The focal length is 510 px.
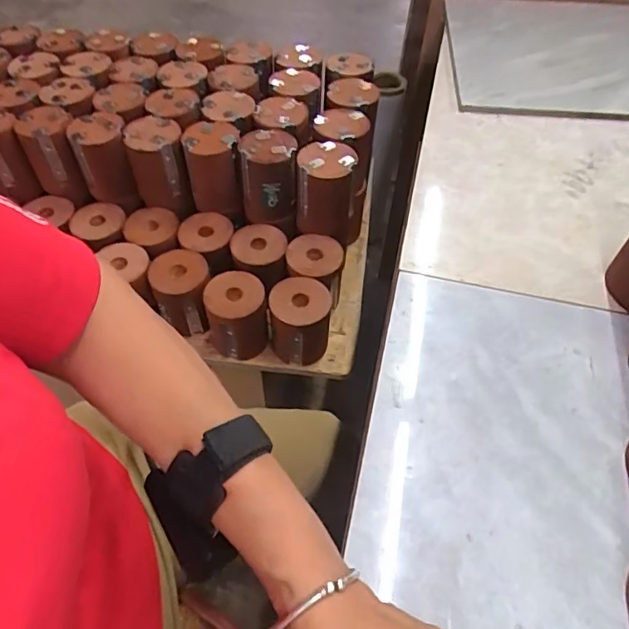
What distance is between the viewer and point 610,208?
538mm

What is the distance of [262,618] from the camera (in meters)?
0.886

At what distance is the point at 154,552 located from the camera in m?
0.382

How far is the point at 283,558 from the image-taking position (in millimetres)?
253

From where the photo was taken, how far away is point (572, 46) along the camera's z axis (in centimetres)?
72.4

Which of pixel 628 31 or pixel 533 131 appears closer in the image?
pixel 533 131

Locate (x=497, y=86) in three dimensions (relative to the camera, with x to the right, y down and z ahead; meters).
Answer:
(0.228, -0.284, 0.654)

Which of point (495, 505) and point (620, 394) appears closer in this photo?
point (495, 505)

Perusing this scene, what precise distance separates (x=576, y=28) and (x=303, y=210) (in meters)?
0.482

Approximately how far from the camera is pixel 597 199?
0.552m

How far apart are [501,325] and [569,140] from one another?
11.85 inches

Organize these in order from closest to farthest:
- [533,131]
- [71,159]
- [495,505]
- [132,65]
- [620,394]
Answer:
1. [495,505]
2. [620,394]
3. [533,131]
4. [71,159]
5. [132,65]

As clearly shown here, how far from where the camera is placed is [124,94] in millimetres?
759

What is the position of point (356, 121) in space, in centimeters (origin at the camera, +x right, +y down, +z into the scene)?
(5.9, -27.1, 72.8)

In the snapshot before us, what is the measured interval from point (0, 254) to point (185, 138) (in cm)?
50.3

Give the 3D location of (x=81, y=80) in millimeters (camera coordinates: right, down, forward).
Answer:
(-357, -359, 782)

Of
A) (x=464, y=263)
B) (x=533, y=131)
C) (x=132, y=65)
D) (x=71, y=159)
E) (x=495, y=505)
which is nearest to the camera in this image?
(x=495, y=505)

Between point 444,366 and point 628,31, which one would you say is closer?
point 444,366

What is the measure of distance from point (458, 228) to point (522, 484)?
25.2 centimetres

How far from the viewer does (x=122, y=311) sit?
28.1cm

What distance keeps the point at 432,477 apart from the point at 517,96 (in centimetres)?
50.1

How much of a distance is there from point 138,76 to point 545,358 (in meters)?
0.725

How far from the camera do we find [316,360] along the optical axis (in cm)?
70.6
